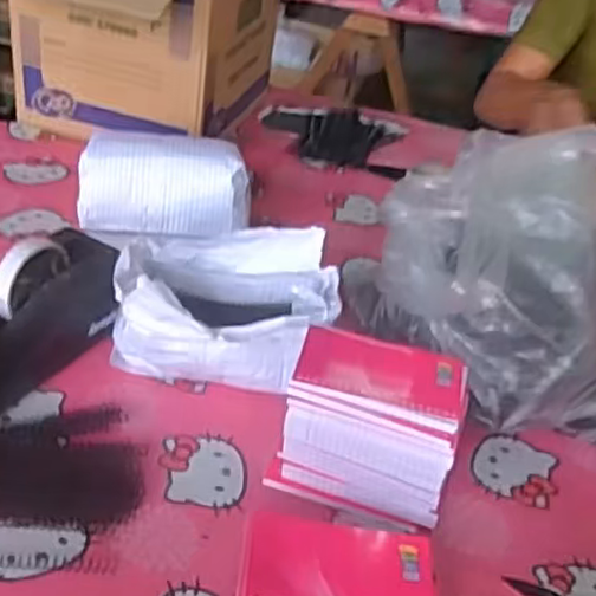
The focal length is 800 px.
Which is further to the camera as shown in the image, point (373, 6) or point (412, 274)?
point (373, 6)

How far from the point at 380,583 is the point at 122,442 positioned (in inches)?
10.28

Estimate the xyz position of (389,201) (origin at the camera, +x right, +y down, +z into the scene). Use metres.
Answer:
(0.090, -0.095, 0.817)

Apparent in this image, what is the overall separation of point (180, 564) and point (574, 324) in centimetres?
39.6

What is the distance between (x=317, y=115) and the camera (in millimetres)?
1314

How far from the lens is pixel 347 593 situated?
1.795 ft

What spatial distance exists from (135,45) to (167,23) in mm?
69

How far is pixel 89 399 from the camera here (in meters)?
0.740

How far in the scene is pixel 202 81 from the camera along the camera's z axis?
107.5 cm

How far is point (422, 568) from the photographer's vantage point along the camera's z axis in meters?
0.573

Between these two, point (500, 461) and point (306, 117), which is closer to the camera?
point (500, 461)

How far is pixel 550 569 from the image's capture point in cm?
65.6

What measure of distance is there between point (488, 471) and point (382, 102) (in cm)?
205.7

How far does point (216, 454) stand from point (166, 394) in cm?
9.4

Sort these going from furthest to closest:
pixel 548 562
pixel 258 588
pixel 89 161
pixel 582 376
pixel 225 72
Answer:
pixel 225 72, pixel 89 161, pixel 582 376, pixel 548 562, pixel 258 588

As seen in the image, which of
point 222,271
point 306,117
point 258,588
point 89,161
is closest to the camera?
point 258,588

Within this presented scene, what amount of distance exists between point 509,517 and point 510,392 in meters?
0.107

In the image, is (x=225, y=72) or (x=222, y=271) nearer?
(x=222, y=271)

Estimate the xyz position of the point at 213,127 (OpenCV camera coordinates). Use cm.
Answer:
(-12.2, -24.3, 115.2)

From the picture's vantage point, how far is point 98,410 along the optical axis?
0.725m

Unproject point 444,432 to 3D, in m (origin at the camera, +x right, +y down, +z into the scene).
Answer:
(0.111, 0.103, 0.622)

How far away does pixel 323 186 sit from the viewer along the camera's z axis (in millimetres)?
1157

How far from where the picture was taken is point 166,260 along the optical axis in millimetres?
785
